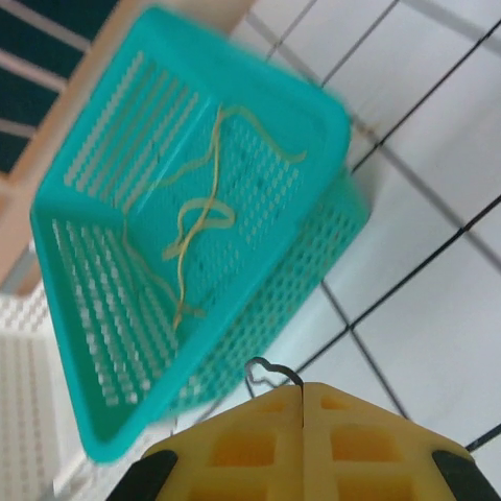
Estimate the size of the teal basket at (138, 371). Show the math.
Actual span ≈ 26.0 cm
Edge pixels: (76, 417), (280, 70)
Span in pixels = √((280 − 76)² + (417 − 70)²) = 403 px
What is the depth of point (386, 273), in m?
0.28
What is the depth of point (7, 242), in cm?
58.3
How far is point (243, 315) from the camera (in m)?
0.25
